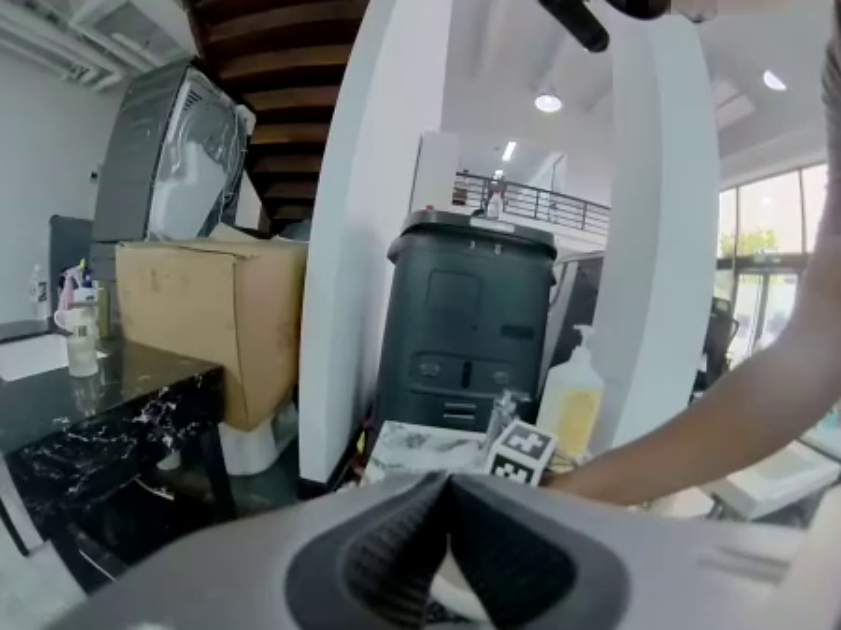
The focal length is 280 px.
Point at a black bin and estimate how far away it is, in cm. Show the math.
Position in the image: (462, 324)
Edges: (387, 317), (545, 332)
Size in the image = sqrt((545 - 387)^2 + (332 - 317)^2) = 159 px
Actual size ≈ 53.1 cm
Distance from the camera = focal length * actual size / size in the image = 280 * 53.1 / 159 = 93.5 cm
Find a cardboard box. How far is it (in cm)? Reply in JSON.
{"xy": [208, 324], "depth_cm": 56.5}
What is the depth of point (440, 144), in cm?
176.8
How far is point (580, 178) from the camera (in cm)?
505.2
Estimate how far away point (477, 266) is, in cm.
84.7
